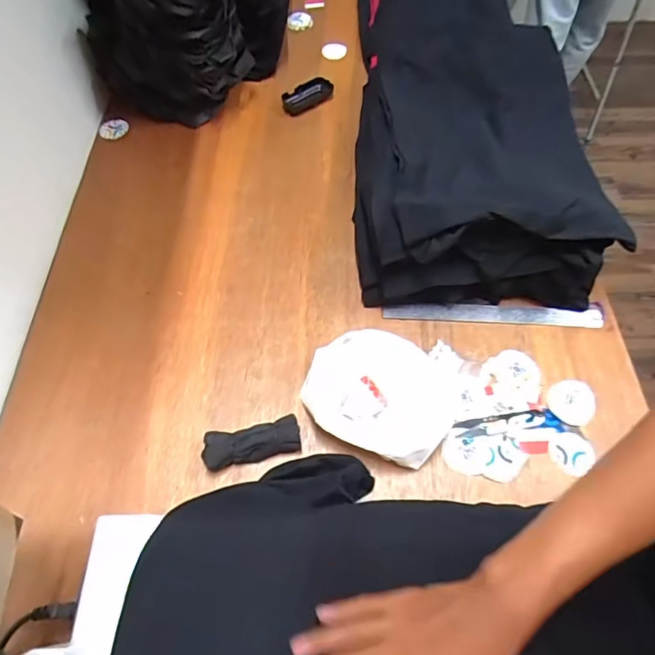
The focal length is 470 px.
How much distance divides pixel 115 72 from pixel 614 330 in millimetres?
995

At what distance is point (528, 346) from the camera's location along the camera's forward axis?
705 mm

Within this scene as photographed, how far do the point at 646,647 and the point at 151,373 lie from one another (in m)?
0.728

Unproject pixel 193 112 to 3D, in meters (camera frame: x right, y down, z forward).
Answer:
(-0.264, -0.424, 0.935)

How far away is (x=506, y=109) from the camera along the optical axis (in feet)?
3.198

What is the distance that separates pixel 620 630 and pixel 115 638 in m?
0.582

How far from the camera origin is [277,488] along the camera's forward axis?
0.590m

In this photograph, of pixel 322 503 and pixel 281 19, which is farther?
pixel 281 19

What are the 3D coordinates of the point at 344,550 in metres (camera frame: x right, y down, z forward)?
(0.018, 0.236, 0.503)

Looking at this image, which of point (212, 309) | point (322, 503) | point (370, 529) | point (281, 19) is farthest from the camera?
point (281, 19)

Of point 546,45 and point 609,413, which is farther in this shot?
point 546,45

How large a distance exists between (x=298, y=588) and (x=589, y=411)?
0.446 meters

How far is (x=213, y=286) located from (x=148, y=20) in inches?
18.01

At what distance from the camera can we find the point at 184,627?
459mm

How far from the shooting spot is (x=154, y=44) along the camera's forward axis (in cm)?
82.0

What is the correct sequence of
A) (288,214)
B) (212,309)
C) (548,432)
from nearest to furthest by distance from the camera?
(548,432) → (212,309) → (288,214)

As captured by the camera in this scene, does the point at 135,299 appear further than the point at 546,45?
No

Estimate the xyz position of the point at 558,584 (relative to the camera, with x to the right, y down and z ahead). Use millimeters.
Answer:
(184, 204, 377)

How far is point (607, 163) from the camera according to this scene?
2004 millimetres

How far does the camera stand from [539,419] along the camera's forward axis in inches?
25.28

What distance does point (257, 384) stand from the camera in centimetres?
67.9

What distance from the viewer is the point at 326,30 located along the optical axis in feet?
3.485

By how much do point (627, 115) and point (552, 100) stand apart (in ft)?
5.072
